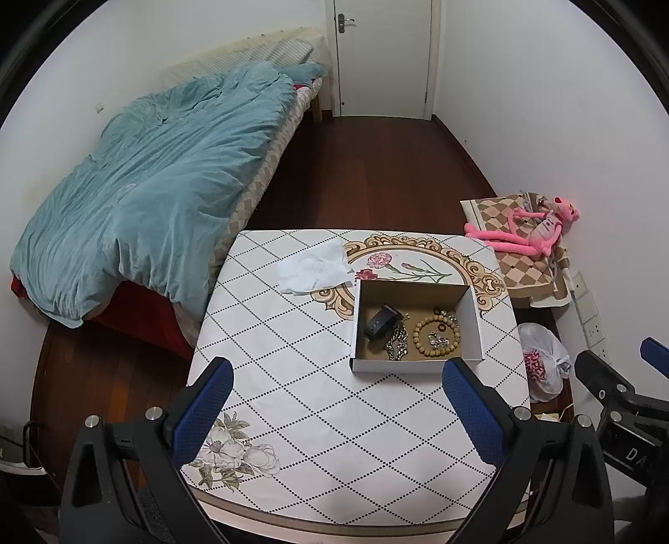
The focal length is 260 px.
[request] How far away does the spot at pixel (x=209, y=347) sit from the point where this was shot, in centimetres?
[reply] roughly 38.5 cm
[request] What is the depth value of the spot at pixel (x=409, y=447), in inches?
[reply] roughly 11.4 in
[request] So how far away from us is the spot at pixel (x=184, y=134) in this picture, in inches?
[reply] roughly 28.3 in
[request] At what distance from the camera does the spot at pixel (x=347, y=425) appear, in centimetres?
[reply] roughly 31.4 cm
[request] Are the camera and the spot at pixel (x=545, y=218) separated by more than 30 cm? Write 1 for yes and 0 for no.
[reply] 1
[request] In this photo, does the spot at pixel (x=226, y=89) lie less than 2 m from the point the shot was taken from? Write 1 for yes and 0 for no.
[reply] 1
